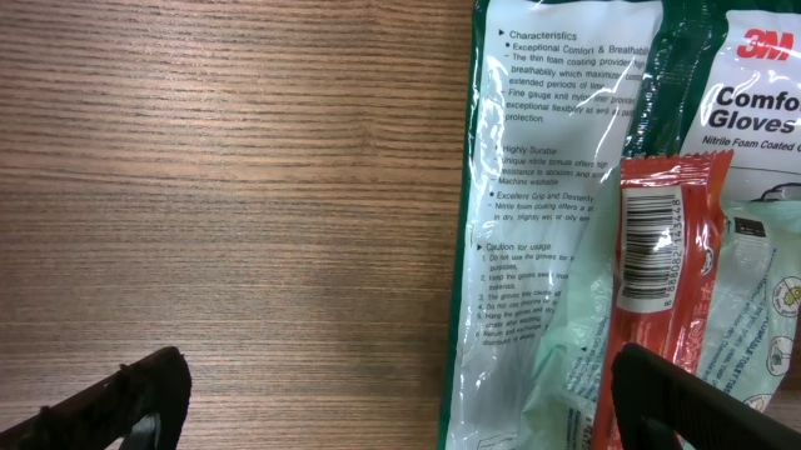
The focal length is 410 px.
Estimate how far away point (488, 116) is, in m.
0.127
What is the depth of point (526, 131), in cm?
12.8
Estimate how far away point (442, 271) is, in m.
0.155
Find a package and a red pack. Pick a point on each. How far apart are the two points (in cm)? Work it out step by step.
Package: at (560, 50), depth ≈ 12.3 cm
Red pack: at (671, 213), depth ≈ 9.9 cm
Gap in the image plane ≈ 5.4 cm
Depth gap = 12.3 - 9.9 = 2.4 cm
Straight-line distance = √(gap in the image plane² + depth gap²) = √(5.4² + 2.4²) = 5.9 cm
